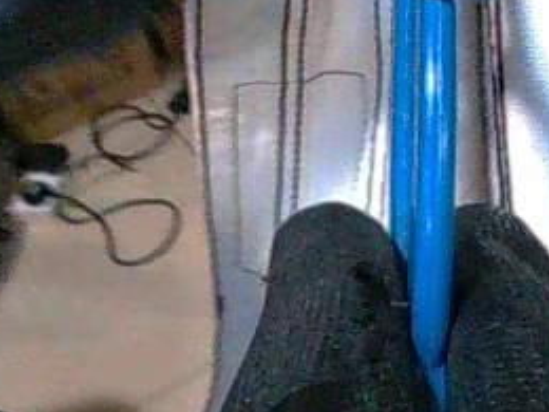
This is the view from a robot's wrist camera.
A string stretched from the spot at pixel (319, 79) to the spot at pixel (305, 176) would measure 0.017 meters.
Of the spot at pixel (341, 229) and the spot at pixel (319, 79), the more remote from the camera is the spot at pixel (319, 79).
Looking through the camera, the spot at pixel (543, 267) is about 0.091 meters away.
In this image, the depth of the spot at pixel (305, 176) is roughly 0.150 meters.
